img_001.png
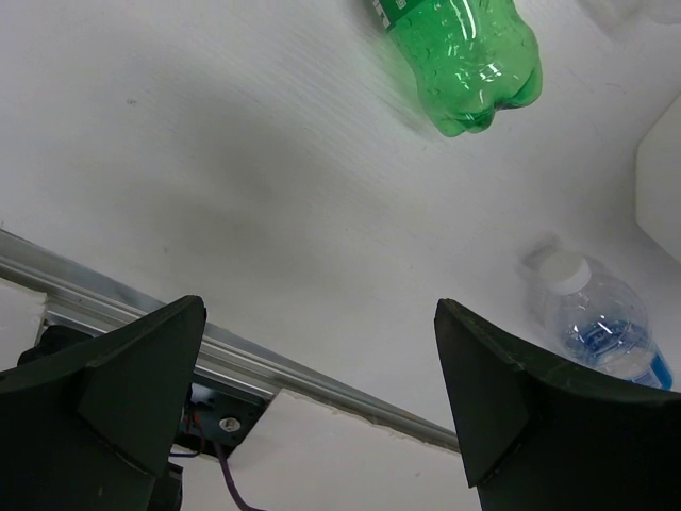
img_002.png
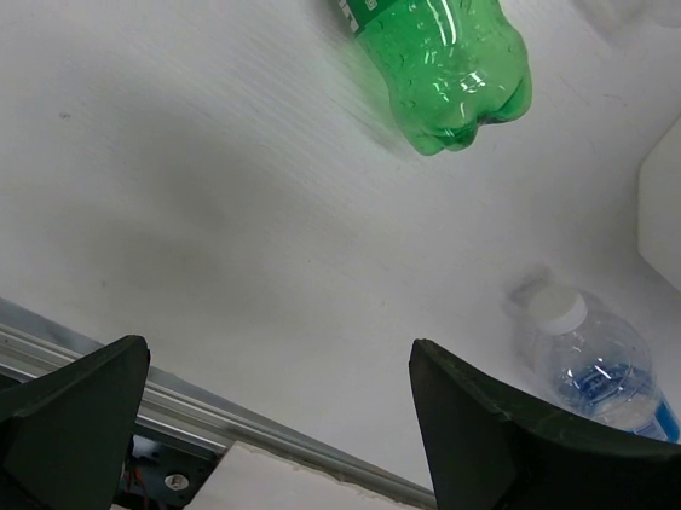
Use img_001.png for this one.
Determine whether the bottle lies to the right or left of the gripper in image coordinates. right
